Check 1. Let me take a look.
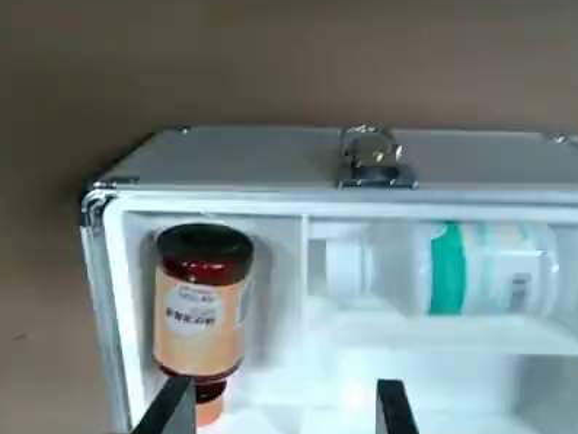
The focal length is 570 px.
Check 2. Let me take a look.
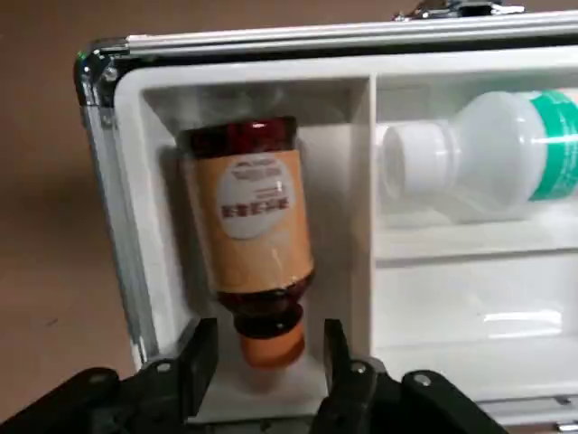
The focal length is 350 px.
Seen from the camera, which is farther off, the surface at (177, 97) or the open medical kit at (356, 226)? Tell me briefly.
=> Looks like the open medical kit at (356, 226).
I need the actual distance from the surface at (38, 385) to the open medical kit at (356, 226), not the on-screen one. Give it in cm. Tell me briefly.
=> Just about 28.6 cm.
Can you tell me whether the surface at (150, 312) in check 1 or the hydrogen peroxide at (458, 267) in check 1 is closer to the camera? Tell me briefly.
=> The hydrogen peroxide at (458, 267) in check 1 is nearer.
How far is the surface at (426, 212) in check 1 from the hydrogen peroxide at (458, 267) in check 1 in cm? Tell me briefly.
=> Close to 2.7 cm.
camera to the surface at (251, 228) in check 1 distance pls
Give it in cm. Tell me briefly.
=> It's 26.7 cm away.
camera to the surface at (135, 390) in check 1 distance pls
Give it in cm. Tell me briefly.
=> The surface at (135, 390) in check 1 sits about 28.0 cm away.
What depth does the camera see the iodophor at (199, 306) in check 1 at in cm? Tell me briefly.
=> Approximately 24.6 cm.
